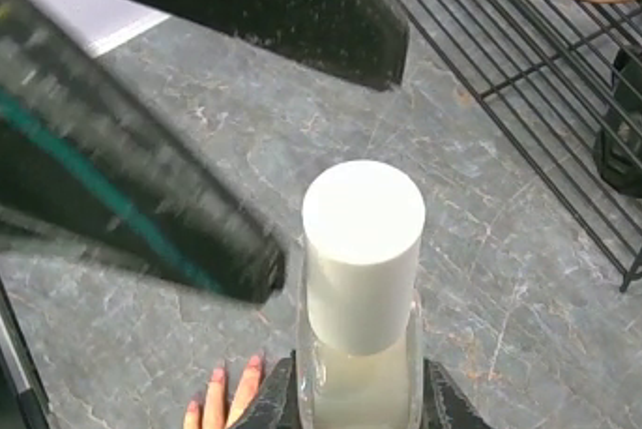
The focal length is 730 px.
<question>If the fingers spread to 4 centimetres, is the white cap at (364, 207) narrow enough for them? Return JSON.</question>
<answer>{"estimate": true}</answer>
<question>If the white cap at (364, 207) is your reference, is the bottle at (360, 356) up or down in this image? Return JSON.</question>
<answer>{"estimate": "down"}</answer>
